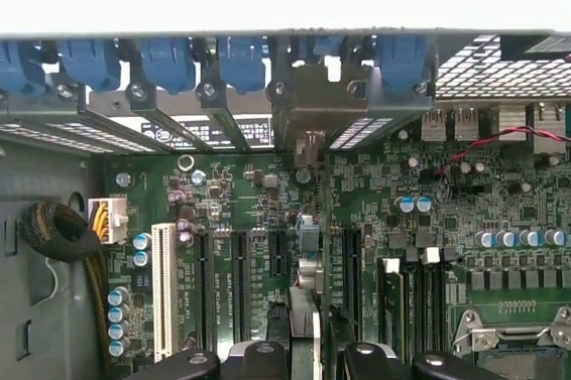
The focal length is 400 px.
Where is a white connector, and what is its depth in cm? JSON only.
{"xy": [115, 220], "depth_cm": 20.2}
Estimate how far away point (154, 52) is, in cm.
9.9
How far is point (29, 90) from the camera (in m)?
0.11
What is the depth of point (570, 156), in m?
0.23
